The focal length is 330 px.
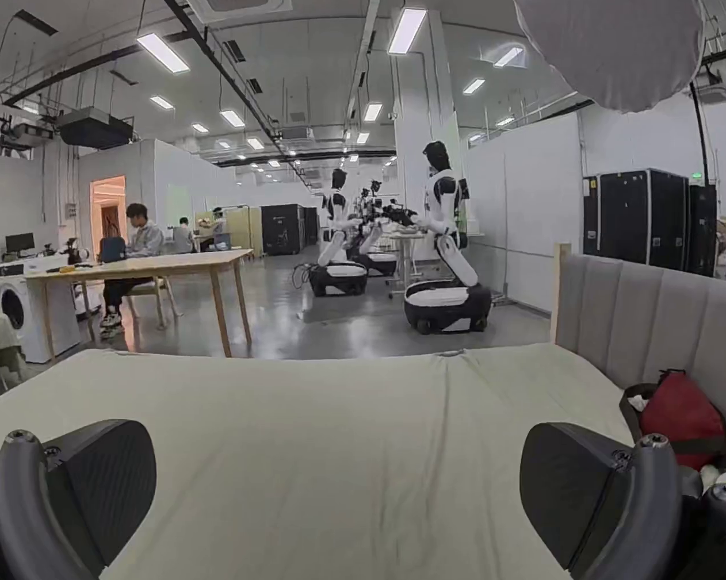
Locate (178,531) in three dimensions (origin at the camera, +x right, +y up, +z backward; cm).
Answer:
(-29.3, -40.9, -38.8)

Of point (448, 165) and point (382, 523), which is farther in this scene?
point (448, 165)

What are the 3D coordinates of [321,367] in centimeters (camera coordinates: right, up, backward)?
(-13.7, -26.1, -106.9)

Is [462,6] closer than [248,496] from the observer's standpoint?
No

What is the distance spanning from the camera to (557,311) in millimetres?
1104

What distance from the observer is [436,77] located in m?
5.204

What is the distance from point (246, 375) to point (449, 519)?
0.766 meters

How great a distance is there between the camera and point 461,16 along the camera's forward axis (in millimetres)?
4638

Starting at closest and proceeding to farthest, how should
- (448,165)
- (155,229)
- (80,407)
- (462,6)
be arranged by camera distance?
(80,407), (448,165), (155,229), (462,6)

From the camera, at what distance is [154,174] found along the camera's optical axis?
5633 mm

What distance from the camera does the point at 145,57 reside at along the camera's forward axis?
466.9cm

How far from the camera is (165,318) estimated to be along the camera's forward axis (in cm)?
307.6

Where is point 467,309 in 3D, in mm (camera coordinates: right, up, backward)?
(819, -157, -2469)

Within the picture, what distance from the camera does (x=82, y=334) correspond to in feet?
8.025

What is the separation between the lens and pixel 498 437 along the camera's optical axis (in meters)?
0.653

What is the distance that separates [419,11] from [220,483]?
438.4 cm

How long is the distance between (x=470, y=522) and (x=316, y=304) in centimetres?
338.1

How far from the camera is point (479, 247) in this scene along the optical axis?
144.03 inches

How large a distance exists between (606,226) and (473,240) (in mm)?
1844

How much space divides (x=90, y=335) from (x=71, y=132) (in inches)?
197.55

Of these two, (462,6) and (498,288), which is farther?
(462,6)

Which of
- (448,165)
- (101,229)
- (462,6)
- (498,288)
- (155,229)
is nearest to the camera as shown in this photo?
(448,165)

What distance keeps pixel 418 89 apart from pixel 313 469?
20.778 ft
